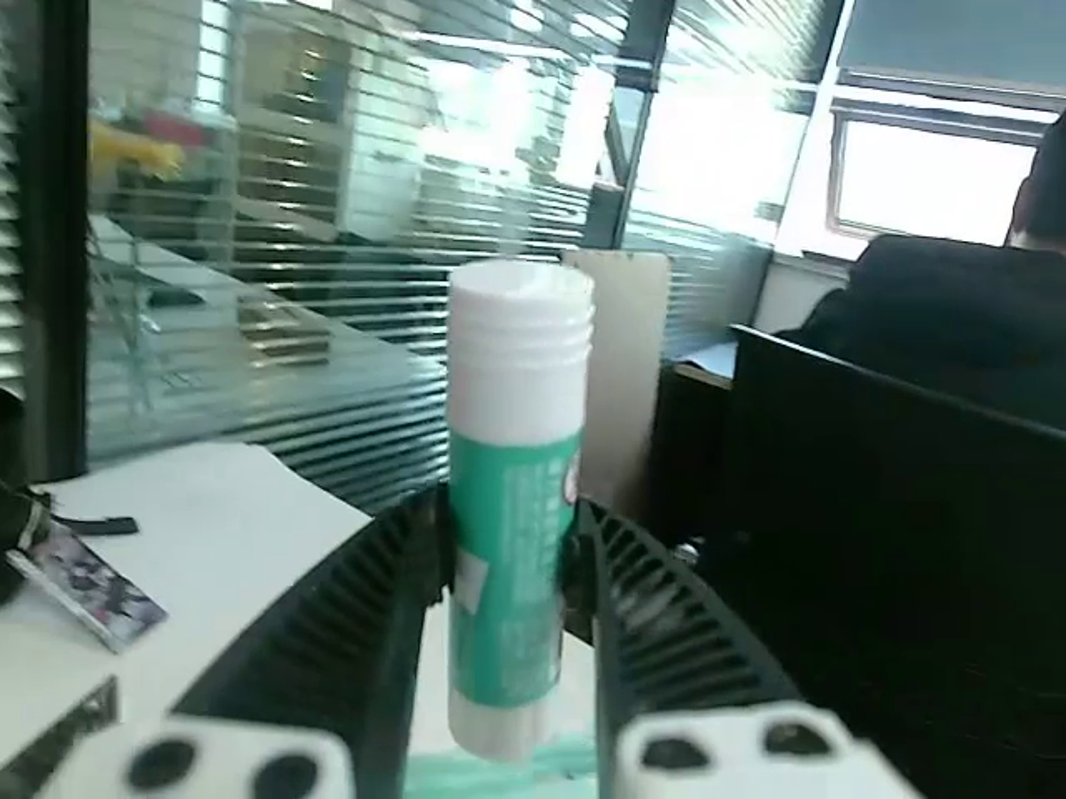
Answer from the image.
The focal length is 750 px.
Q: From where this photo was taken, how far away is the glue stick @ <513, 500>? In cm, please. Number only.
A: 12.0
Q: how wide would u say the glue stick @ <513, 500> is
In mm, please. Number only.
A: 20
